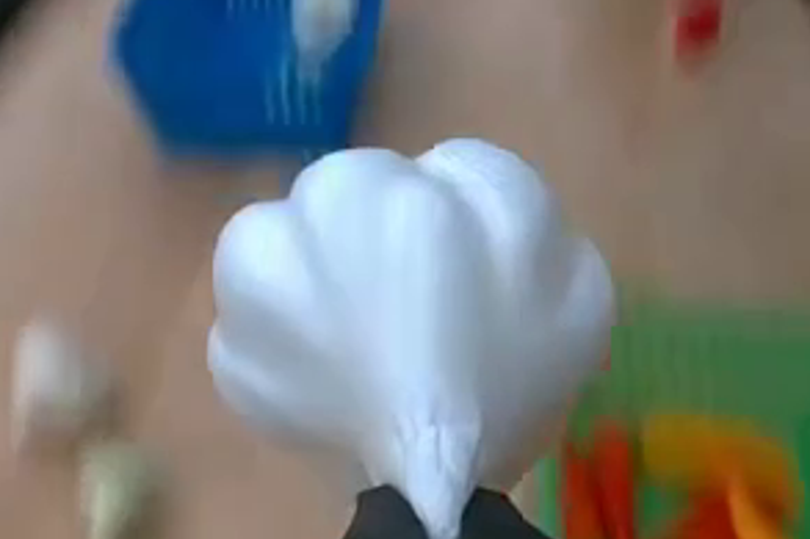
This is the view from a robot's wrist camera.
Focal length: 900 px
**Question:** The garlic at [59, 377] less wide than 0.52 inches?
**Answer:** No

**Question:** So how far away from us is the garlic at [59, 377] in this picture? Reply in plain English.
**Answer:** That's 12 inches.

